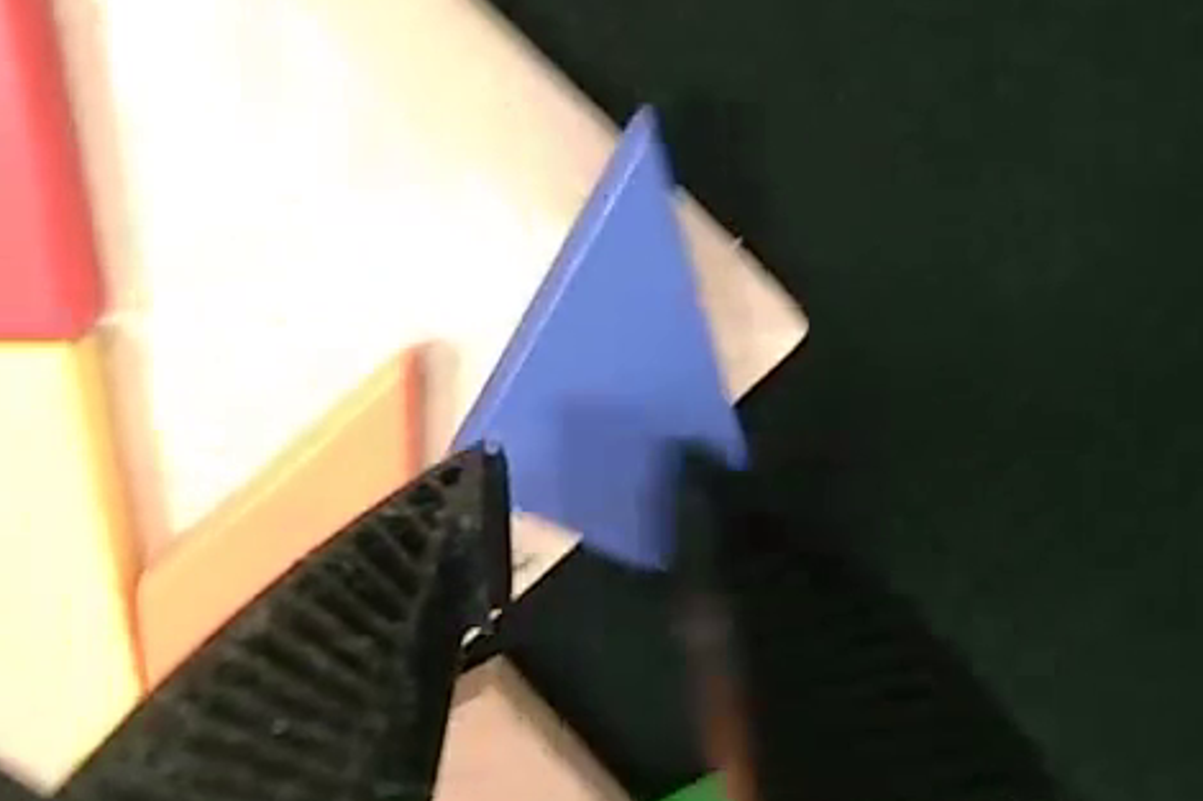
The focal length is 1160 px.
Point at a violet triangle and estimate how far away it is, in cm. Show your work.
Location: (613, 351)
Endpoints: (540, 286), (726, 389)
Size in the image = sqrt((726 - 540)^2 + (389 - 286)^2) = 213 px
True size ≈ 2.5 cm
Distance from the camera = focal length * true size / size in the image = 1160 * 2.5 / 213 = 13.6 cm
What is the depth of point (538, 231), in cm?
13.9
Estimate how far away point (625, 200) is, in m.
0.127
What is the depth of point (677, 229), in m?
0.128
